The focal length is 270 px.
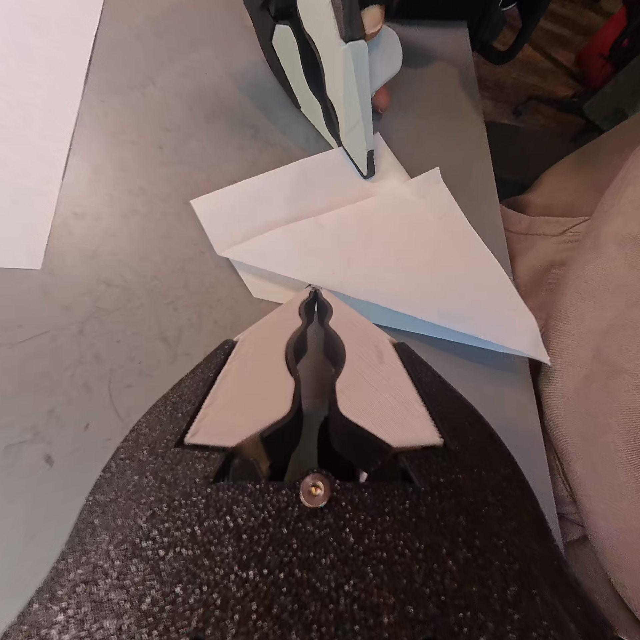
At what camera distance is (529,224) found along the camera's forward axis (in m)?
0.250

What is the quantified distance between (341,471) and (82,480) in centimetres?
11.4

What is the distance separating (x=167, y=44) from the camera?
17.8cm

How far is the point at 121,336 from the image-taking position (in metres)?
0.129

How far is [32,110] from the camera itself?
0.146 metres

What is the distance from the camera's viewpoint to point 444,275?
18.2 cm

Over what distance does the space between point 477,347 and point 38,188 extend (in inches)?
10.42

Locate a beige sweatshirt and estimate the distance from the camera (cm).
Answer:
(588,311), 16.5 cm

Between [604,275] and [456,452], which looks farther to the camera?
[604,275]

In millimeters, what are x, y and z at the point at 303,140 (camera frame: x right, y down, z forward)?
(-11, -125, 186)

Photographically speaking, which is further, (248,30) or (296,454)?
(248,30)

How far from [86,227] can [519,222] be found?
0.332 meters

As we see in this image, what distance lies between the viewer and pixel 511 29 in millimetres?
1564

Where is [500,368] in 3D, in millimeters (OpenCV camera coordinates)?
(119, 32, 178)

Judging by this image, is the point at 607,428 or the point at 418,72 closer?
the point at 607,428

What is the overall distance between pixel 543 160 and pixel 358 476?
17.50 inches

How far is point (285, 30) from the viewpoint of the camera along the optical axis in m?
0.161

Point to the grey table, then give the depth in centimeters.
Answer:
(156, 173), 15.4 centimeters

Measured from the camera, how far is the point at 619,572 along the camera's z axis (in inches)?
5.93
